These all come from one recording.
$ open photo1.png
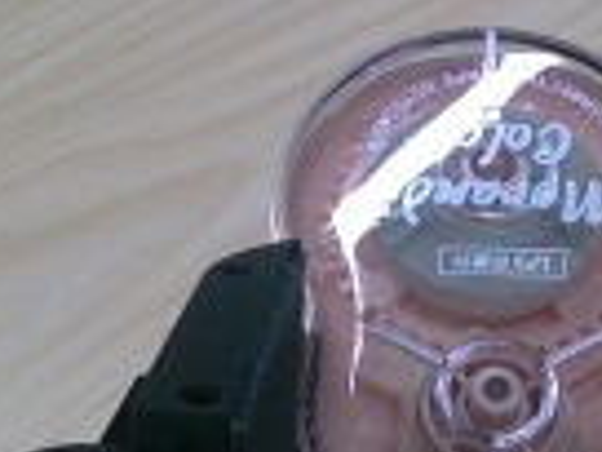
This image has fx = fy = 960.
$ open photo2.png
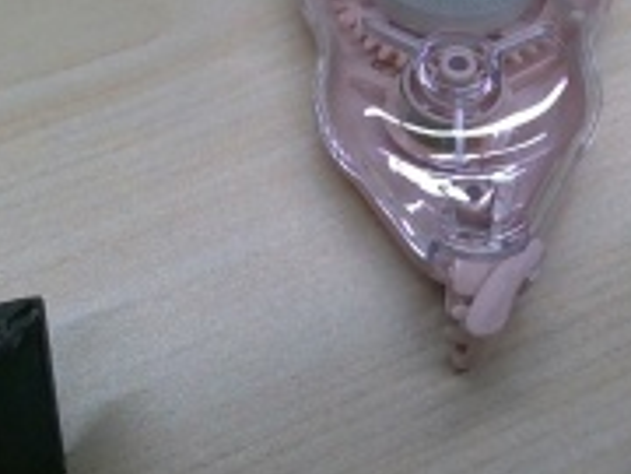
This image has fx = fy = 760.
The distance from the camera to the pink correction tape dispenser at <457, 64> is 11 cm.
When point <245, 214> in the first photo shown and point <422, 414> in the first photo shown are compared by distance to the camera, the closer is point <422, 414> in the first photo shown.
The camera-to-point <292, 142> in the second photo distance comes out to 12 cm.
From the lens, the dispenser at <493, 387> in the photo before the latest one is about 9 cm away.
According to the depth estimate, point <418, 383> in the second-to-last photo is 9 cm from the camera.
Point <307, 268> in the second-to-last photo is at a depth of 10 cm.
